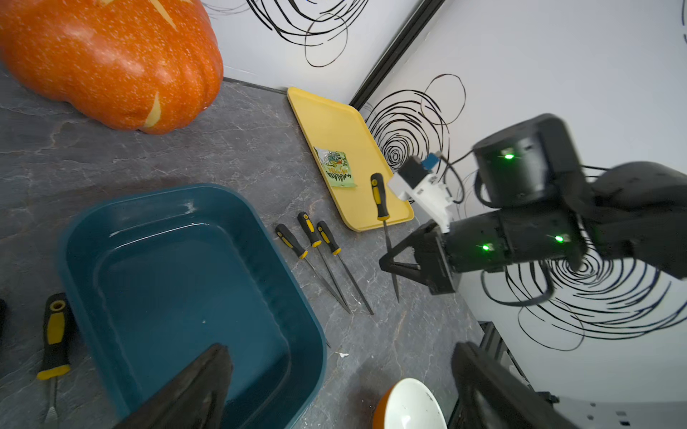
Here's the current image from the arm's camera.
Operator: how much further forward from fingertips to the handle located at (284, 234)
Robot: 25.5 cm from the fingertips.
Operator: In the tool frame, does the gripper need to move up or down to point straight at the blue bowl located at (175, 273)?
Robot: Shift down.
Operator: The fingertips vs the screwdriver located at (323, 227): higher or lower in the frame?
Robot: The fingertips are lower in the frame.
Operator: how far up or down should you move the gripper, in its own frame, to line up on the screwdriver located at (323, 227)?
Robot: Shift 11.8 cm down.
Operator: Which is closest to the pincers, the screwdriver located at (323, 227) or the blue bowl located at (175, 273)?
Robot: The blue bowl.
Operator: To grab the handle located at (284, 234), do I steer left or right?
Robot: Left, that's it.
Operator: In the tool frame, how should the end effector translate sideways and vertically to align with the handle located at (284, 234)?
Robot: Move the gripper 8.6 cm left and 10.1 cm down.
